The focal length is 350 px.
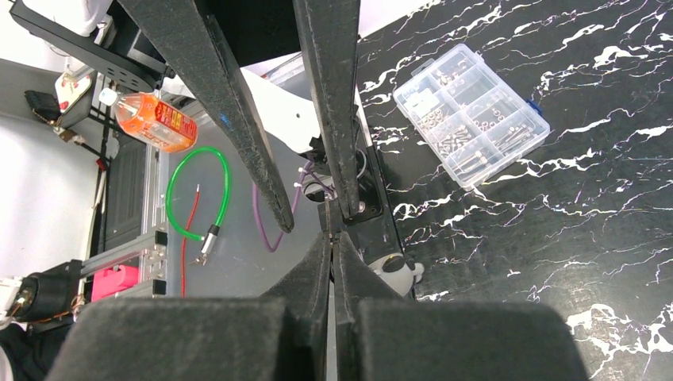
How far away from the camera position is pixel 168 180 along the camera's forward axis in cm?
81.8

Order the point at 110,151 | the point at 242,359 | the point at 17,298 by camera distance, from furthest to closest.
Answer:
the point at 110,151 → the point at 17,298 → the point at 242,359

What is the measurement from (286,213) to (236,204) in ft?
1.975

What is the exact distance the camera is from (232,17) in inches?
4.93

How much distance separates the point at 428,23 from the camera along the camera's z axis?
2.061ft

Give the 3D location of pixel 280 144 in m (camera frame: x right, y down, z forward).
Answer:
(-0.114, -0.099, 0.695)

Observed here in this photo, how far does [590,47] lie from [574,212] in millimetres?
248

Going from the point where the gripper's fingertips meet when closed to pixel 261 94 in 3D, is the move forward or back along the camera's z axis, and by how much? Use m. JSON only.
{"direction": "forward", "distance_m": 0.276}

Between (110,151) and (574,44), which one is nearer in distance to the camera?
(574,44)

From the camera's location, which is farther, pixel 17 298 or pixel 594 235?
pixel 17 298

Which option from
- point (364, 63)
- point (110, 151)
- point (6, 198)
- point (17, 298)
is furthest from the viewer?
point (110, 151)

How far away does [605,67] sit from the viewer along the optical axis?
1.542 feet

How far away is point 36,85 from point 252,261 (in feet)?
7.602

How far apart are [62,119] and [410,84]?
7.329ft

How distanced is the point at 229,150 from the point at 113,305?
76.1 centimetres

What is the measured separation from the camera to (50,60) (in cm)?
219.9

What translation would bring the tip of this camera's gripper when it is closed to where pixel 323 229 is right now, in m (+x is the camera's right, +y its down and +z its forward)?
(-0.015, 0.043, 0.433)

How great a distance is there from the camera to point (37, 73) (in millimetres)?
2080

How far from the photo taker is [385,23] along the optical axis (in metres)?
0.676

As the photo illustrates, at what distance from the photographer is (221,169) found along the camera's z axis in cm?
74.5

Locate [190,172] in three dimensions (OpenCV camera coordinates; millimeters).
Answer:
(-339, -49, 791)

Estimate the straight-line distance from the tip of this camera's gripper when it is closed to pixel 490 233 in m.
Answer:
0.390

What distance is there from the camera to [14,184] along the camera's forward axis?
1892mm

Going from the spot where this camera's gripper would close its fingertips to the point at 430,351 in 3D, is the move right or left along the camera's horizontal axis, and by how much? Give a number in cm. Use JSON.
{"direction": "right", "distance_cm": 1.6}

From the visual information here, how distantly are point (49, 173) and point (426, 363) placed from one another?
2.681 meters

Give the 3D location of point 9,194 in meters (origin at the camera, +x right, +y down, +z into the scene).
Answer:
(-1.794, 0.005, 1.863)

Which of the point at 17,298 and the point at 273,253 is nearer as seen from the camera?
the point at 273,253
